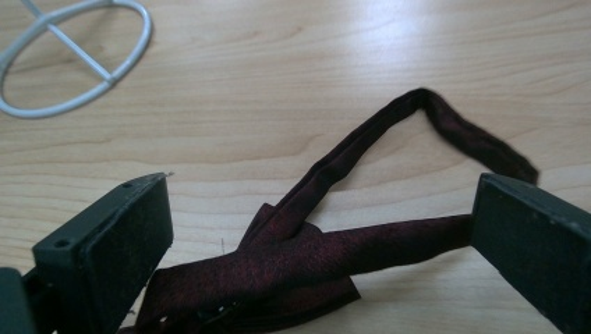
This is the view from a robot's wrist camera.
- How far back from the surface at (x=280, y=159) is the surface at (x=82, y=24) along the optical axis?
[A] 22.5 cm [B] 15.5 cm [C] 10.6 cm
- C
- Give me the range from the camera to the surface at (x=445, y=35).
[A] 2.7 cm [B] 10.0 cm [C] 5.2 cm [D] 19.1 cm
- D
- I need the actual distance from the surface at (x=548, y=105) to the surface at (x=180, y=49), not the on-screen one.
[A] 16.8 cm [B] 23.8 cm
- B
